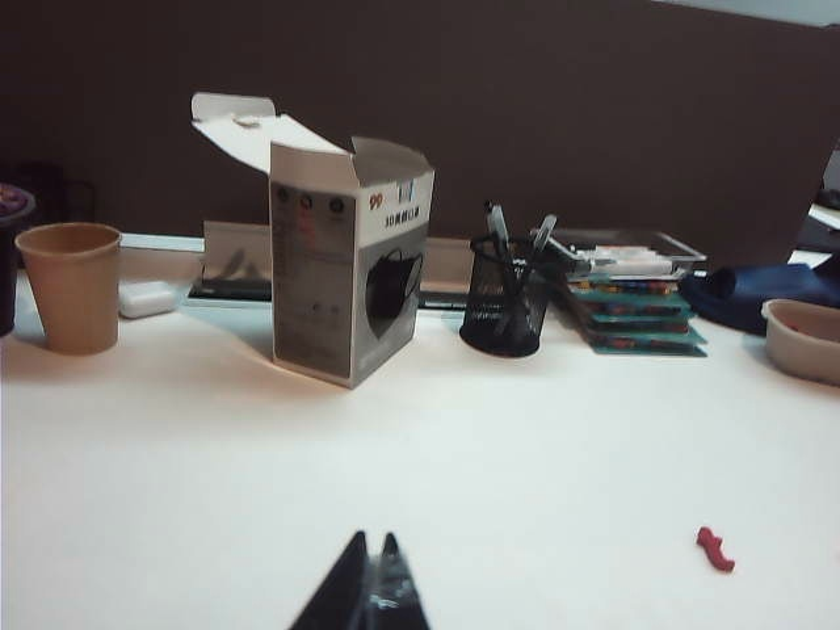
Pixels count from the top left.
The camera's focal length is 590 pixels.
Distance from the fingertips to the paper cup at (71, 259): 18 inches.
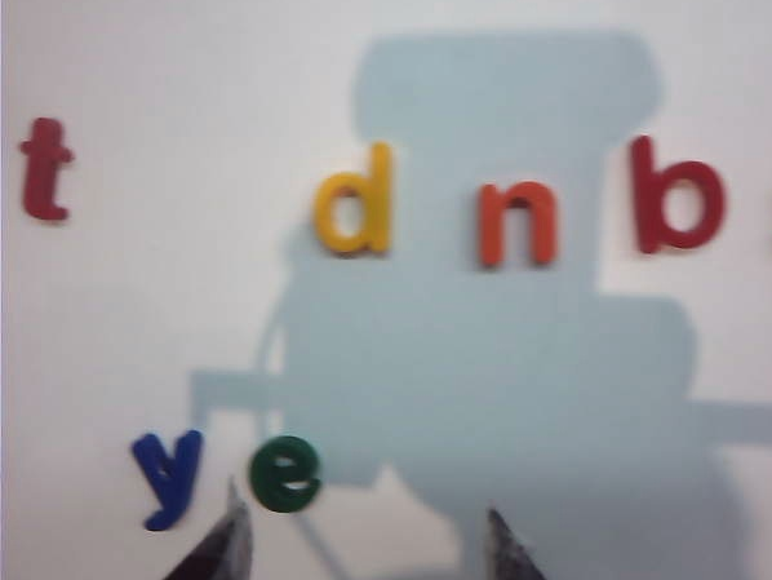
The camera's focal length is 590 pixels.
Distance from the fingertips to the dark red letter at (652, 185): 5 inches.
